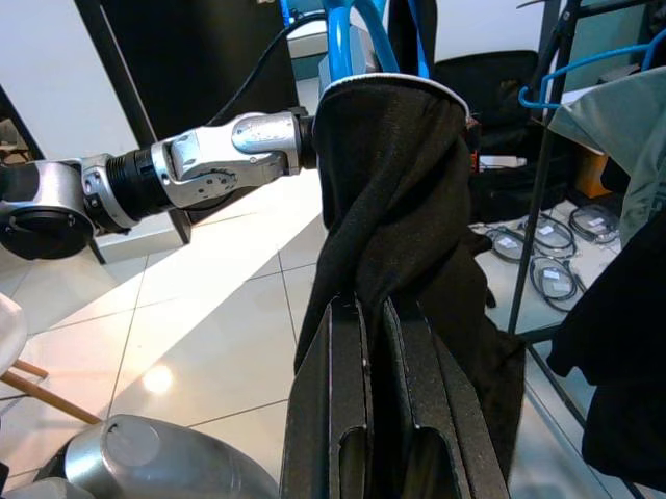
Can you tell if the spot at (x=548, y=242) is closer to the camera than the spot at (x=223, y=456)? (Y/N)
N
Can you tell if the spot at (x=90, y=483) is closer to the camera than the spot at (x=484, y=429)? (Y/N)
N
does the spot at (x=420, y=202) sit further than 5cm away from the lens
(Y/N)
Y
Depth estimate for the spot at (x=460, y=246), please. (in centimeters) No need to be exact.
The spot at (x=460, y=246) sits about 12cm away.
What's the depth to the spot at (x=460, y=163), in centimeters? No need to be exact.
Approximately 12cm.
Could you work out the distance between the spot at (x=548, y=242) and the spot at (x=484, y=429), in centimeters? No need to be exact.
Just about 152cm.
